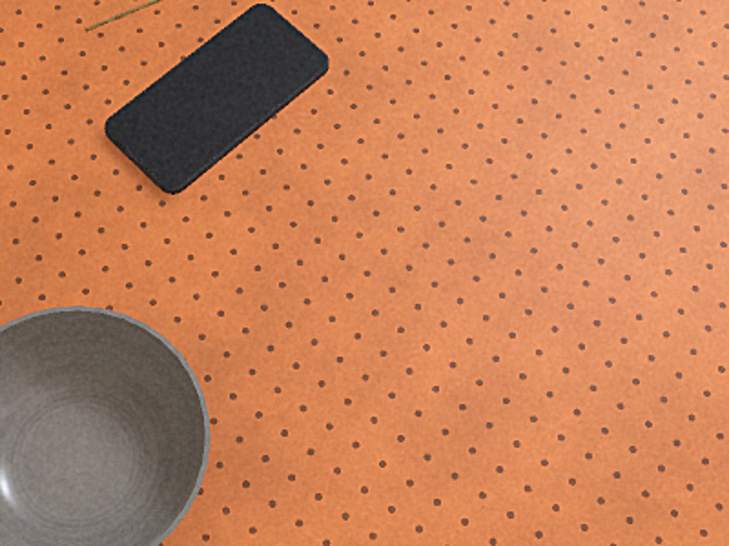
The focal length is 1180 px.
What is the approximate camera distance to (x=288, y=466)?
715 millimetres

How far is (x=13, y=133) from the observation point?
79.0 centimetres

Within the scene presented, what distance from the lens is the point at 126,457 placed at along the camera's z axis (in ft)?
2.309

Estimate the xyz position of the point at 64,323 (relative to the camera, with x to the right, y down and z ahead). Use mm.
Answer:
(-179, 30, 695)

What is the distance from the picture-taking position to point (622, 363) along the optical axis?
0.761 meters

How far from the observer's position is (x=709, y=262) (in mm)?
795

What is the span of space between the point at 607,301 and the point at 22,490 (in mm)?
386

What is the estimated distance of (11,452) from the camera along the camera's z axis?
698mm

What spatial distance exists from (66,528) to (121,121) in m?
0.276

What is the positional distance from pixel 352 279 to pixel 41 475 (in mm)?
231

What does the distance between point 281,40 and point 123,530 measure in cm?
35.6

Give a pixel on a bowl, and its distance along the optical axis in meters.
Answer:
(66,444), 0.704 meters

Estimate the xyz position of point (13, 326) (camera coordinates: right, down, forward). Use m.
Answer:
(-0.206, 0.032, 0.681)

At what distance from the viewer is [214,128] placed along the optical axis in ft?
2.609

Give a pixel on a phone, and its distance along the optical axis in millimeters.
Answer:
[215,97], 805 millimeters

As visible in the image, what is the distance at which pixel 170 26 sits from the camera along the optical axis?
0.835m
